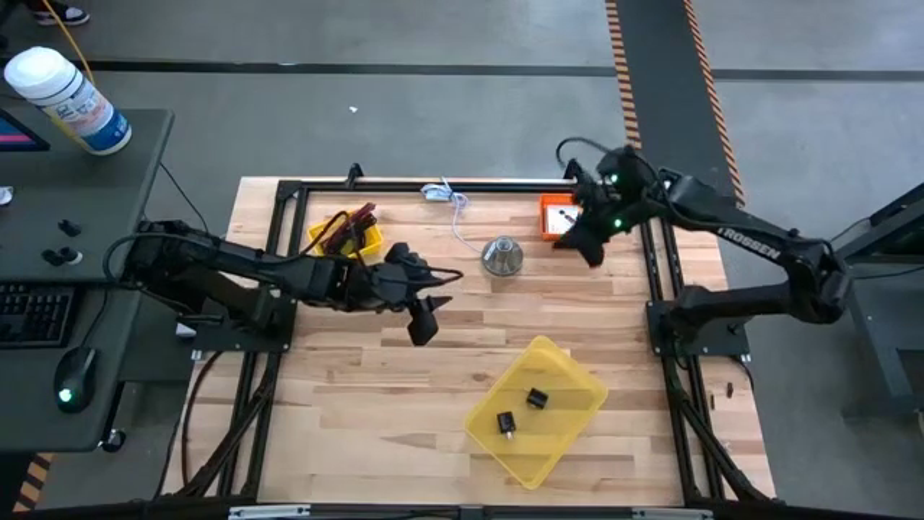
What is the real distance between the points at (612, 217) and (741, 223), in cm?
19.2
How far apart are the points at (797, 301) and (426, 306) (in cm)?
57.2
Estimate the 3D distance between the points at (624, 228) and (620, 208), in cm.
3.8
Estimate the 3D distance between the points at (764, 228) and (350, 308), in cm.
63.9
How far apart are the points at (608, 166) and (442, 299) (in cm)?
36.7
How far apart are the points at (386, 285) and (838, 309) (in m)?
0.658
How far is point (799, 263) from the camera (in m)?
0.650
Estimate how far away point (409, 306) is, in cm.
80.6
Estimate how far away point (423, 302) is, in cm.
79.9
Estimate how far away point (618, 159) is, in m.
0.741
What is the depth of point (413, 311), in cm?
79.6
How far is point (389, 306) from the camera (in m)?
0.775
